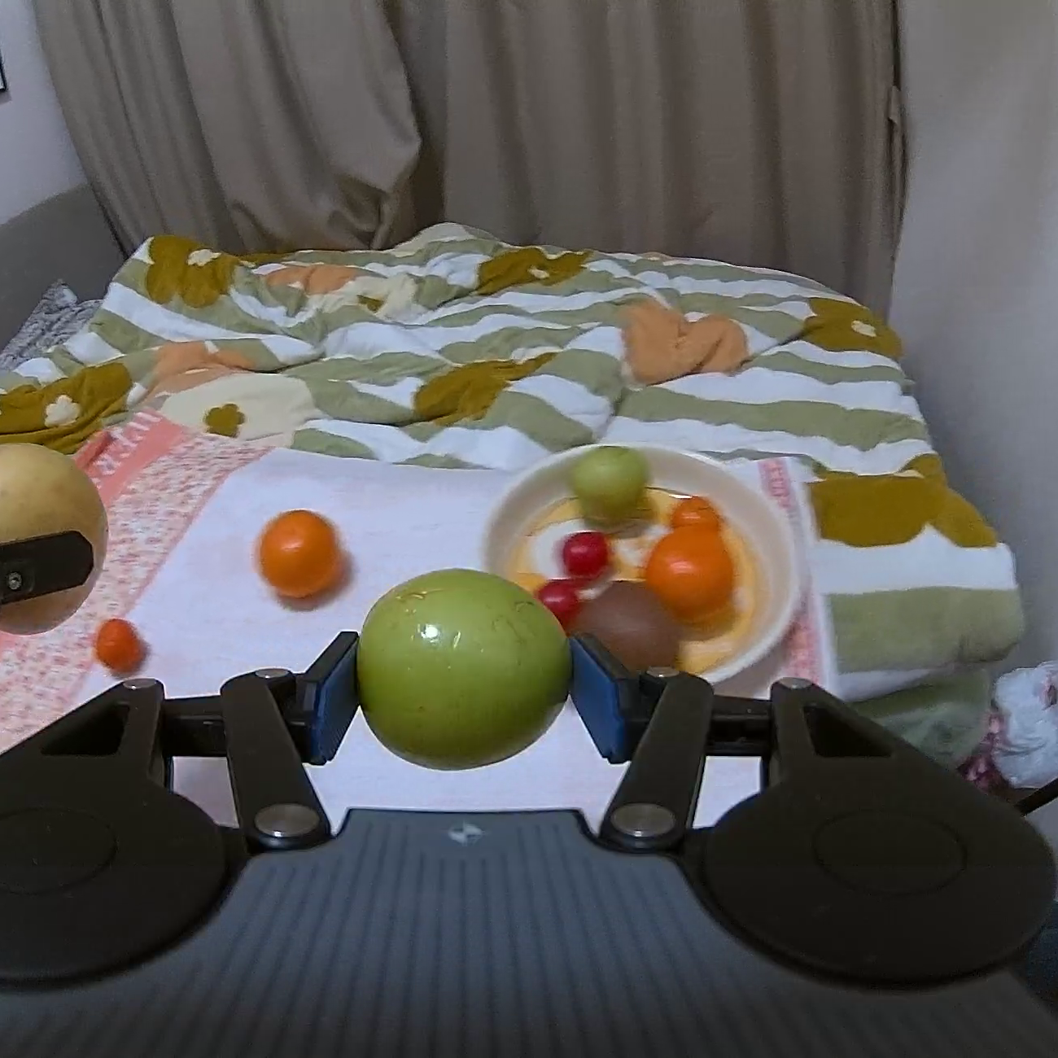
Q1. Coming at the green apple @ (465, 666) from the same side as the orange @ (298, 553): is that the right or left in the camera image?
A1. Left

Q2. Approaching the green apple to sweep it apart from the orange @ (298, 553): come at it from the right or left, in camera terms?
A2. Left

